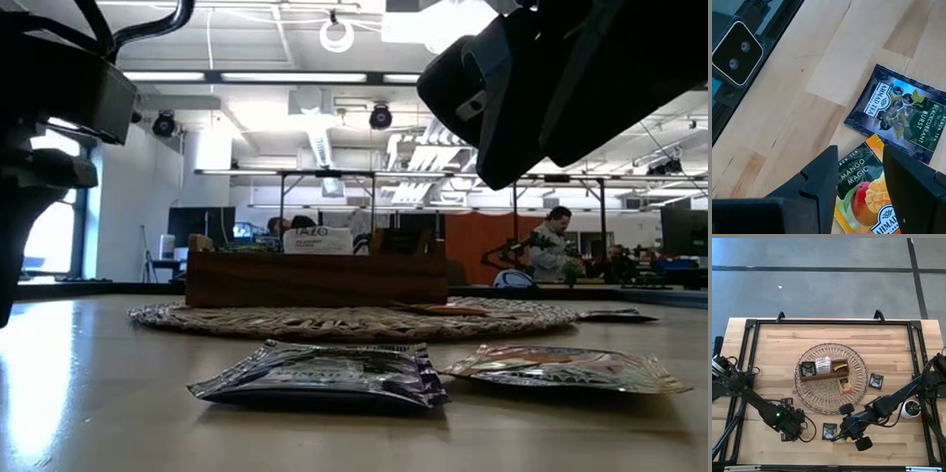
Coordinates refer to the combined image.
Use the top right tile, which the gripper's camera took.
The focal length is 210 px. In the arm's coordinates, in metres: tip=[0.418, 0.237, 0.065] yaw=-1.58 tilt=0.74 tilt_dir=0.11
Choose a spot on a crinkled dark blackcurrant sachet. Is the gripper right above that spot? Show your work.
Crinkled dark blackcurrant sachet: pixel (902, 110)
Spot straight below the gripper: (866, 169)
Error right in the picture: about 0.033 m
Error up in the picture: about 0.048 m
Picture right, in the arm's axes = (cos(yaw), sin(yaw)) = (cos(-1.58), sin(-1.58)) = (-0.009, -1.000)
Picture up, in the arm's axes = (-sin(yaw), cos(yaw)) = (1.000, -0.009)
Move = error right * picture right + error up * picture up = 0.033 * (-0.009, -1.000) + 0.048 * (1.000, -0.009) = (0.048, -0.033) m
New position = tip + move = (0.418, 0.237) + (0.048, -0.033) = (0.466, 0.204) m
Distance to move = sqrt(0.048^2 + (-0.033)^2) = 0.058 m
Lined up (within 0.02 m)? 0.058 >= 0.02, so no
